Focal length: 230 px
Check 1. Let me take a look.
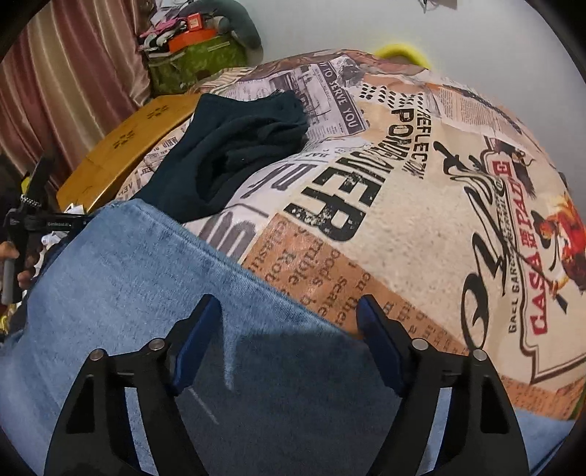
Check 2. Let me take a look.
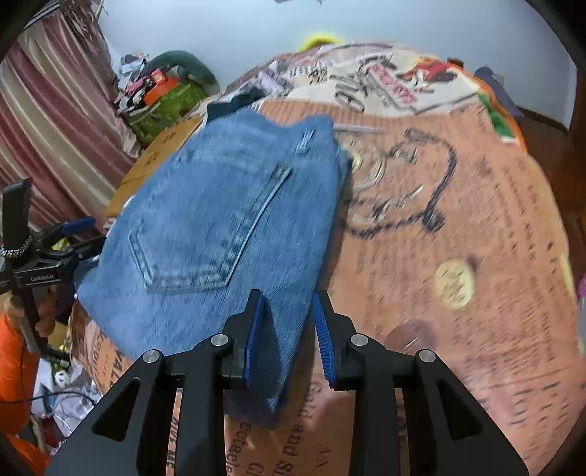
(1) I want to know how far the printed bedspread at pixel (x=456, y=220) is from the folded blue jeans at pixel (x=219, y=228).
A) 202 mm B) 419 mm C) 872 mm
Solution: A
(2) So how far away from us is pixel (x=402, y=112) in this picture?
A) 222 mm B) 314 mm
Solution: B
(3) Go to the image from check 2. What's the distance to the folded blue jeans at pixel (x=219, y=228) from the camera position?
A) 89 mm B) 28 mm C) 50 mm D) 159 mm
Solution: D
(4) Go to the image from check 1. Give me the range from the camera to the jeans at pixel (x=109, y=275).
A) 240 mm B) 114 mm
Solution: B
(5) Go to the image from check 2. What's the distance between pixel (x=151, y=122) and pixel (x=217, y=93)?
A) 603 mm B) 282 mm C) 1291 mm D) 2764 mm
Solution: A
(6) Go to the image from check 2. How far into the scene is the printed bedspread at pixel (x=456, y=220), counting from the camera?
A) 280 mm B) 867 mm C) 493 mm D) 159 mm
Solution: D
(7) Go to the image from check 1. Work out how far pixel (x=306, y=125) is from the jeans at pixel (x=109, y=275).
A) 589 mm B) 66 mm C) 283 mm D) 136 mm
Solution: C
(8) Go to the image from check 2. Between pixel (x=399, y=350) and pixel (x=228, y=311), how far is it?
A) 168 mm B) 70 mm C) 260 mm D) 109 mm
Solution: D
